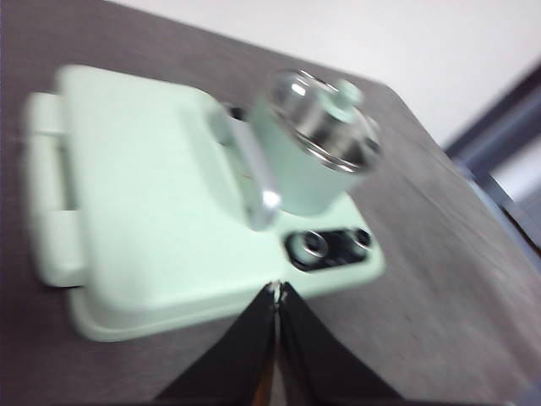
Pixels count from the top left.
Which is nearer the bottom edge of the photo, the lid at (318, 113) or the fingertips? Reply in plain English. The fingertips are closer to the bottom edge than the lid at (318, 113).
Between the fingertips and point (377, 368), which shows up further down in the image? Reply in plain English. In the image, point (377, 368) appears further down.
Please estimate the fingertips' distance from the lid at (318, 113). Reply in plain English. Something like 333 mm.
